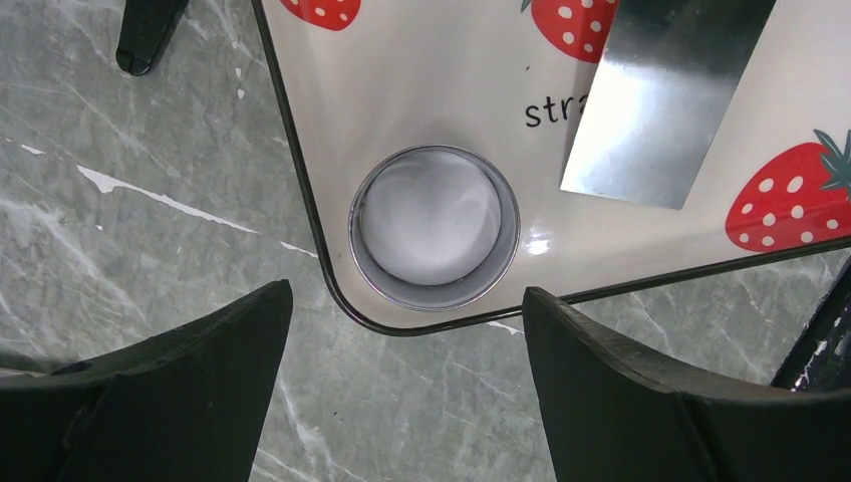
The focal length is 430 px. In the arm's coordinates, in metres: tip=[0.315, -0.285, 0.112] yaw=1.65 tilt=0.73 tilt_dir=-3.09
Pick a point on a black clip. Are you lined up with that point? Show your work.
Black clip: pixel (149, 44)
Where the gripper would land if lowered vertically: (409, 247)
Offset right in the image ≈ -0.131 m
Offset up in the image ≈ 0.104 m
Image right, in the arm's axes = (cos(yaw), sin(yaw)) = (cos(1.65), sin(1.65)) = (-0.079, 0.997)
Image up, in the arm's axes = (-sin(yaw), cos(yaw)) = (-0.997, -0.079)
Move = offset right · image right + offset up · image up = -0.131 · (-0.079, 0.997) + 0.104 · (-0.997, -0.079) = (-0.093, -0.139) m
Goal = tip + move = (0.315, -0.285) + (-0.093, -0.139) = (0.222, -0.424) m
Distance to move = √((-0.093)² + (-0.139)²) = 0.167 m
Lined up (within 0.02 m)? 0.167 ≥ 0.02, so no
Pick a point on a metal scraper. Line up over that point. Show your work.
Metal scraper: pixel (680, 42)
Where the gripper would land if lowered vertically: (409, 247)
Offset right in the image ≈ 0.133 m
Offset up in the image ≈ 0.106 m
Image right, in the arm's axes = (cos(yaw), sin(yaw)) = (cos(1.65), sin(1.65)) = (-0.079, 0.997)
Image up, in the arm's axes = (-sin(yaw), cos(yaw)) = (-0.997, -0.079)
Move = offset right · image right + offset up · image up = 0.133 · (-0.079, 0.997) + 0.106 · (-0.997, -0.079) = (-0.116, 0.124) m
Goal = tip + move = (0.315, -0.285) + (-0.116, 0.124) = (0.199, -0.161) m
Distance to move = √((-0.116)² + 0.124²) = 0.170 m
Lined up already (within 0.02 m)? 0.170 ≥ 0.02, so no
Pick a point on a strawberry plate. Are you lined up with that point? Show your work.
Strawberry plate: pixel (462, 75)
Where the gripper would land if lowered vertically: (409, 247)
Offset right in the image ≈ 0.026 m
Offset up in the image ≈ 0.092 m
Image right, in the arm's axes = (cos(yaw), sin(yaw)) = (cos(1.65), sin(1.65)) = (-0.079, 0.997)
Image up, in the arm's axes = (-sin(yaw), cos(yaw)) = (-0.997, -0.079)
Move = offset right · image right + offset up · image up = 0.026 · (-0.079, 0.997) + 0.092 · (-0.997, -0.079) = (-0.094, 0.019) m
Goal = tip + move = (0.315, -0.285) + (-0.094, 0.019) = (0.221, -0.266) m
Distance to move = √((-0.094)² + 0.019²) = 0.096 m
Lined up (within 0.02 m)? 0.096 ≥ 0.02, so no
